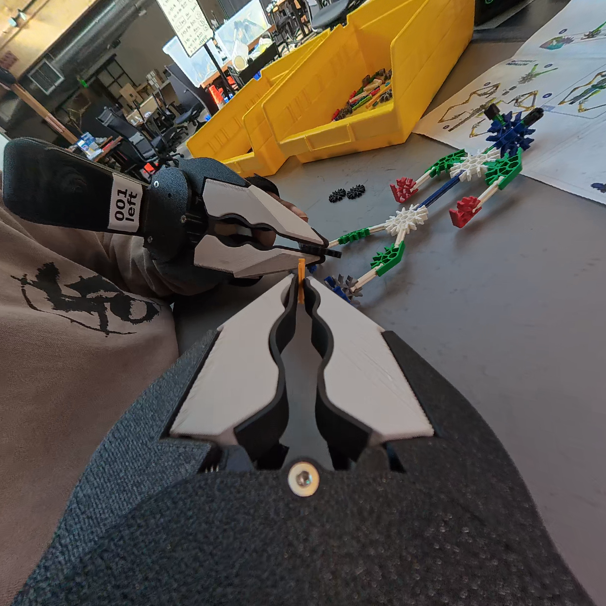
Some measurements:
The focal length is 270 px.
Looking through the camera, point [415, 426] is about 2.6 inches away.
Point [585, 312] appears at a camera distance of 5.9 inches.
In camera coordinates, point [108, 321] has a depth of 11.1 inches.
The distance from point [456, 411] to point [436, 406] is 0.2 inches.
Relative to the camera, point [456, 411] sits at a depth of 2.7 inches.
Seen from the camera, point [436, 406] lies at a depth of 2.7 inches.
